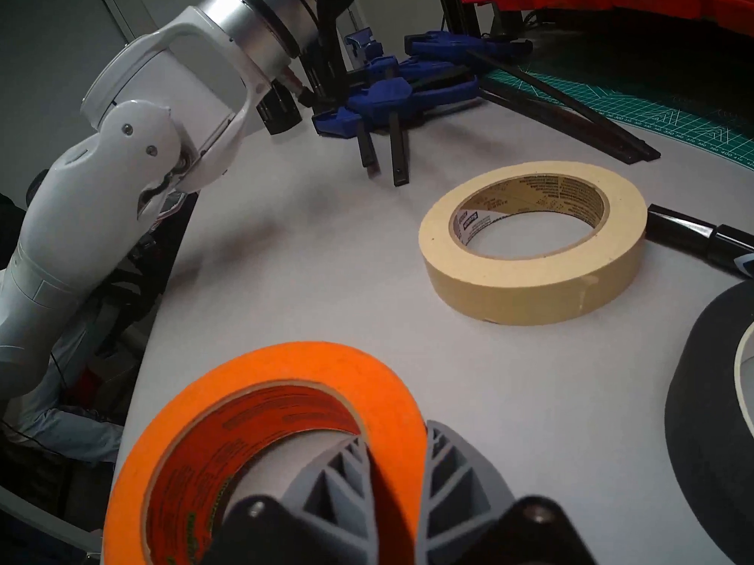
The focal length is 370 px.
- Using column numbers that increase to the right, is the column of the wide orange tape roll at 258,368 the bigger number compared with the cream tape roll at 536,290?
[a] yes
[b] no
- b
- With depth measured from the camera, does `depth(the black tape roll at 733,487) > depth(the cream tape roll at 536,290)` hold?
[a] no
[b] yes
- a
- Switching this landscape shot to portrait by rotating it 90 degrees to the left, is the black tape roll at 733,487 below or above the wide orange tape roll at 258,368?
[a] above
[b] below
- a
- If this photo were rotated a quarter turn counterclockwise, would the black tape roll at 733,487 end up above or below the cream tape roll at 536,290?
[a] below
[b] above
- b
